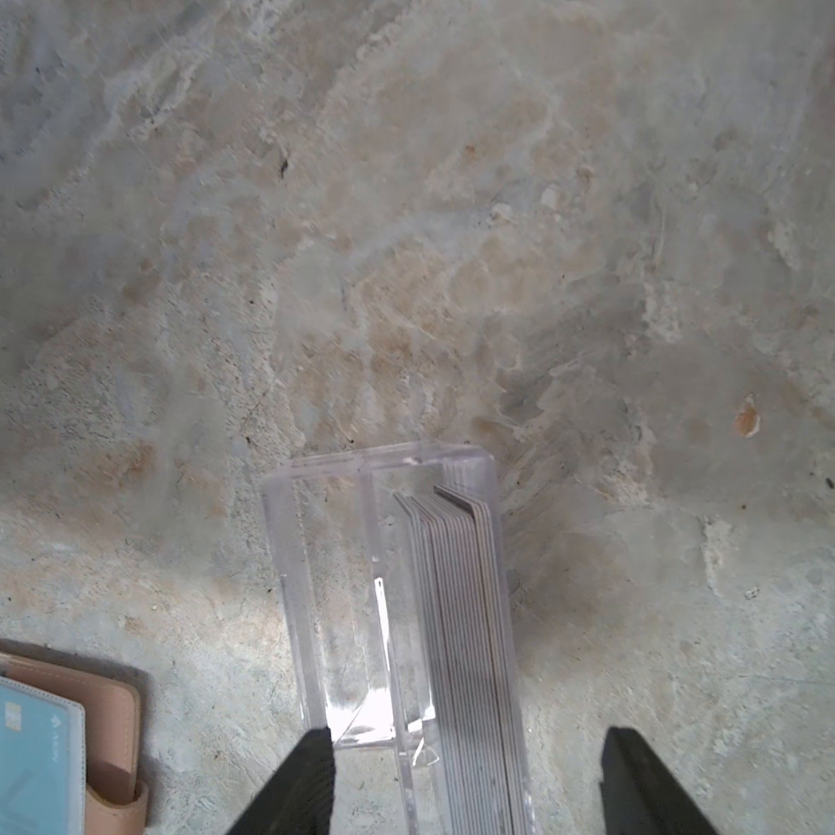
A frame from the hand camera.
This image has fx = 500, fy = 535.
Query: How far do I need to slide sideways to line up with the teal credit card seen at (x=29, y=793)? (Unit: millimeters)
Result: 185 mm to the left, roughly.
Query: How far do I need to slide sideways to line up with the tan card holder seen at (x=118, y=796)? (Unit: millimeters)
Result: 147 mm to the left, roughly.
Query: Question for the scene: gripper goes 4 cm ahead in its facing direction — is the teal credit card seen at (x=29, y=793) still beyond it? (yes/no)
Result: Yes
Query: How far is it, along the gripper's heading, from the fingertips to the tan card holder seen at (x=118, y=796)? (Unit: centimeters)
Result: It's 6.4 cm.
